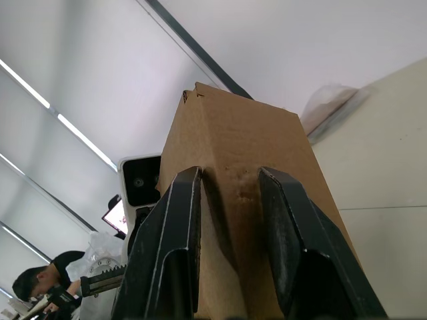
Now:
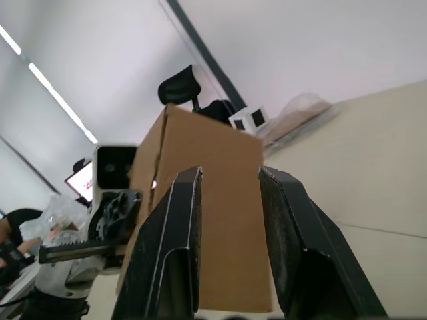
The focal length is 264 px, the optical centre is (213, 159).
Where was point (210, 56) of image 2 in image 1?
[222, 71]
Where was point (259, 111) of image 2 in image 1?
hidden
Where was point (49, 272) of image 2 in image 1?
[93, 303]
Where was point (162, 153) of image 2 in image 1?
moved
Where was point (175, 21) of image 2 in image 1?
[183, 45]
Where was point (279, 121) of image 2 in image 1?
[305, 117]
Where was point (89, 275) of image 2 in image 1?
hidden
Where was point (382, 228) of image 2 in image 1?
out of view
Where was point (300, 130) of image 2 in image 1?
[329, 122]
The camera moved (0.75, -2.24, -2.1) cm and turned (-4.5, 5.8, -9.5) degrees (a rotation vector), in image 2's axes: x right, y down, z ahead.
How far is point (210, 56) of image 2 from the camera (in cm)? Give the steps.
Same point in image 1: (222, 71)
Lens distortion: small
Without the rotation = (222, 71) rotated by (4.5, -5.8, 9.5) degrees = (212, 48)
Disparity in y = 48 - 56 = -8 px, too small to triangulate
Depth by eye ≈ 117.0 cm
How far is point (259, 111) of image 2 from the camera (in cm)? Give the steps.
Same point in image 1: hidden, so can't triangulate
Depth by eye ≈ 83.3 cm
